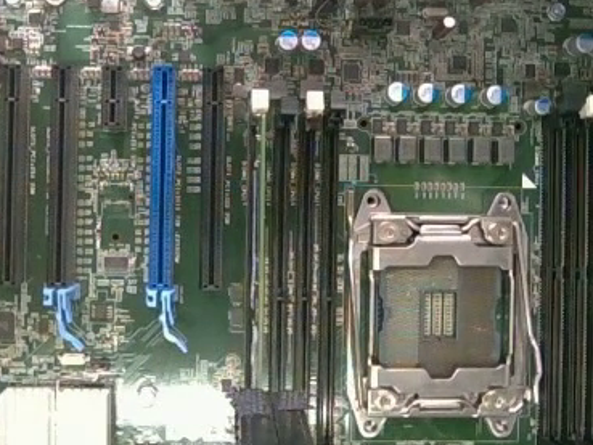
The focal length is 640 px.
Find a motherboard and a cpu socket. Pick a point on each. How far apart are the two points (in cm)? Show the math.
Motherboard: pixel (180, 191), depth: about 26.5 cm
Cpu socket: pixel (441, 339), depth: about 26.4 cm
Difference across the image: about 12.5 cm
Depth difference = 26.5 - 26.4 = 0.1 cm
Total distance = sqrt(difference across the image^2 + depth difference^2) = sqrt(12.5^2 + 0.1^2) = 12.5 cm
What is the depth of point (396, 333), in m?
0.264
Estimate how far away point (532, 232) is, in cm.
26.9
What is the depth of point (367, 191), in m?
0.266
